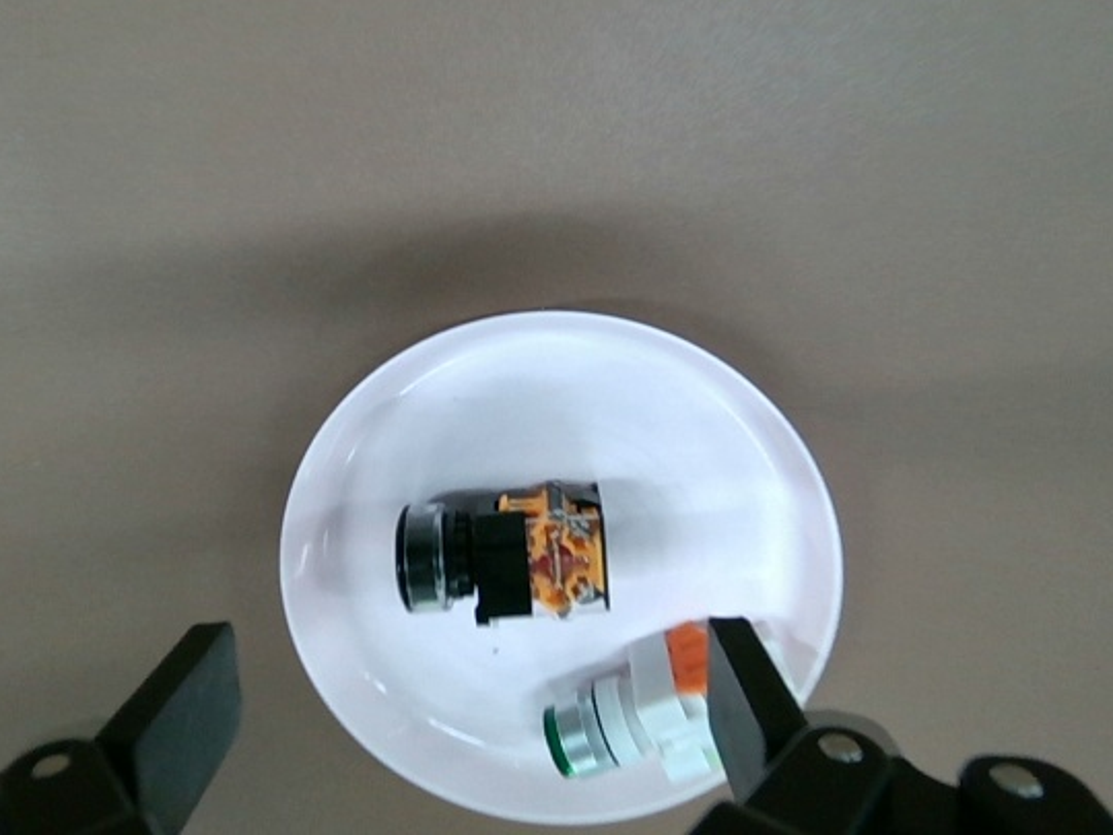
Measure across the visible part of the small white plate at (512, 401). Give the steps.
Physical size ≈ 19.0 cm
Edges: (371, 752), (742, 380)
Size in pixels = √((742 - 371)² + (752 - 380)²) = 525 px
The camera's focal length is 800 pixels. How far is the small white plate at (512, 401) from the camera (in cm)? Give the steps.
Distance = focal length · physical size / size in pixels = 800 · 19.0 / 525 = 29.0 cm
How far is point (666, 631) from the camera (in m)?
0.289
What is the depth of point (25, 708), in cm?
31.3
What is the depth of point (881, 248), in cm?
25.9
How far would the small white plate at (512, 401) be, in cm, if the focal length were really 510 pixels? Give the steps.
Distance = focal length · physical size / size in pixels = 510 · 19.0 / 525 = 18.5 cm
